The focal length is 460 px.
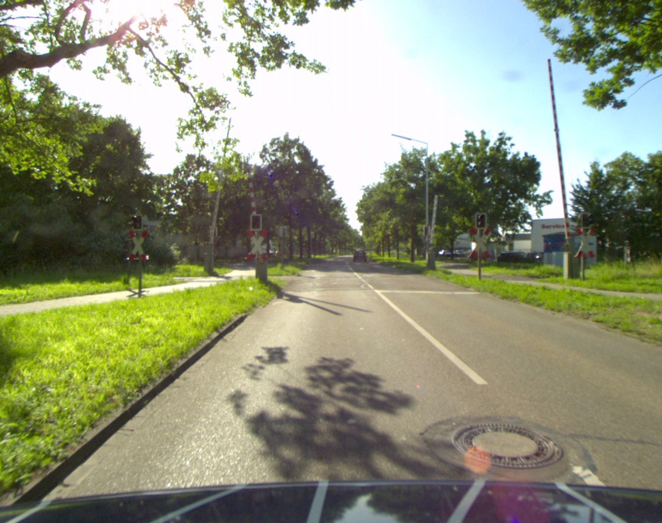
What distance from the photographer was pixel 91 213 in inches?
1498

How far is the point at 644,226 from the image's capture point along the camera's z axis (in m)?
35.0

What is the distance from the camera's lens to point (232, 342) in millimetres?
8247

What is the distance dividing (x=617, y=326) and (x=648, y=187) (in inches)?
1221

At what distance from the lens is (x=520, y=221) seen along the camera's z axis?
47.6 meters

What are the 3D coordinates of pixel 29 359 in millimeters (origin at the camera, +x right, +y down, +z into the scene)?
(-4154, 1335, 6303)

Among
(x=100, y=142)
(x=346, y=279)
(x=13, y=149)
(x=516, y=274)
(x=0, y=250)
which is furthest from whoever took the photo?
(x=100, y=142)

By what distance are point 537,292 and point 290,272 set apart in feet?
50.5

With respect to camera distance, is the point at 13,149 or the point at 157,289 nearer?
the point at 13,149

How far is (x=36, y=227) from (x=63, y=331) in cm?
2439

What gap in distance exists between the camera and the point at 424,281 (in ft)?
67.0

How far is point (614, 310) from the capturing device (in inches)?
438

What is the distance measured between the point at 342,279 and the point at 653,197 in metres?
27.5

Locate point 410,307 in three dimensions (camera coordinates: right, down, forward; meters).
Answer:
(1.99, 1.17, 11.73)

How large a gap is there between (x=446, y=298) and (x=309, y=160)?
3643 centimetres

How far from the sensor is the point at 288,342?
321 inches

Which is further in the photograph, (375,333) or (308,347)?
(375,333)

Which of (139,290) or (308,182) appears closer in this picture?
(139,290)

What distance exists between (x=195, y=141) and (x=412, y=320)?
7214mm

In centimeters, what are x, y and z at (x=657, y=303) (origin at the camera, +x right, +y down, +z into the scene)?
(829, 105, 1191)

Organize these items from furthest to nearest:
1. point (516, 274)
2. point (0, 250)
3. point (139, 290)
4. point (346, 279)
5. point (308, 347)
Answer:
point (0, 250) → point (516, 274) → point (346, 279) → point (139, 290) → point (308, 347)

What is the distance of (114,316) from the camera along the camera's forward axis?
952 cm

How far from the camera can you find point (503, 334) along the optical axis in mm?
8439
